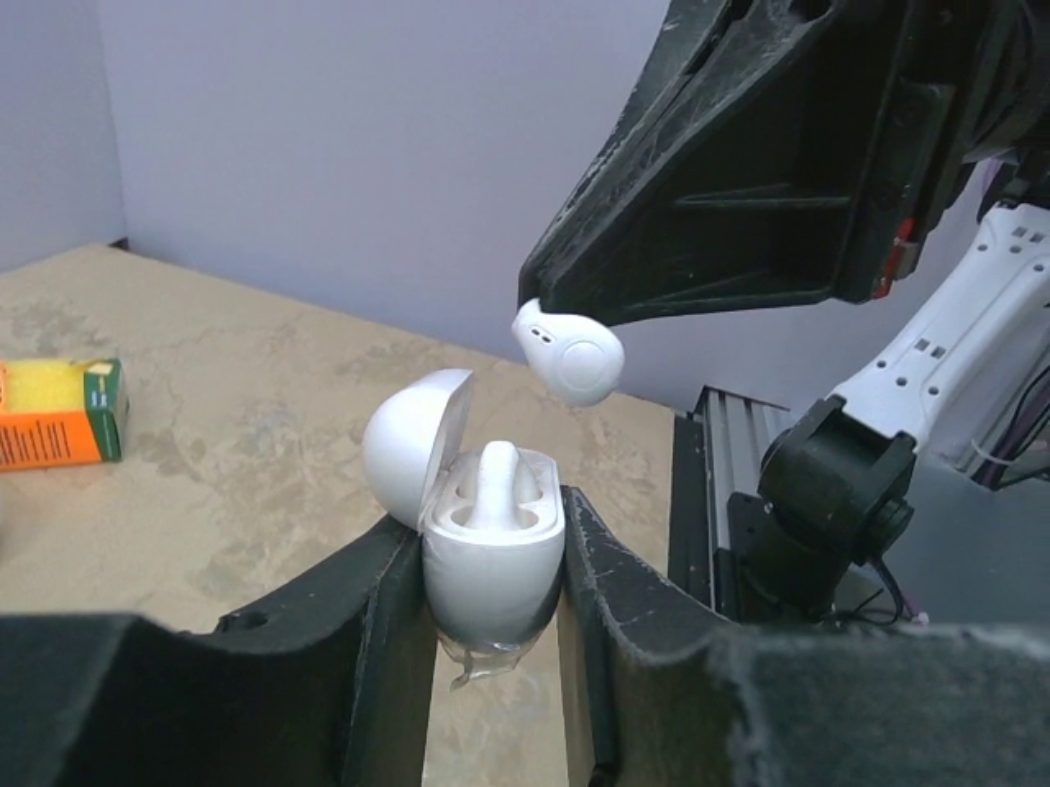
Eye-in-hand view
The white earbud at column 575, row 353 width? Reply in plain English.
The width of the white earbud at column 575, row 353 is 15 millimetres.
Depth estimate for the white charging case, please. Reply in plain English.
The white charging case has a depth from the camera of 106 millimetres.
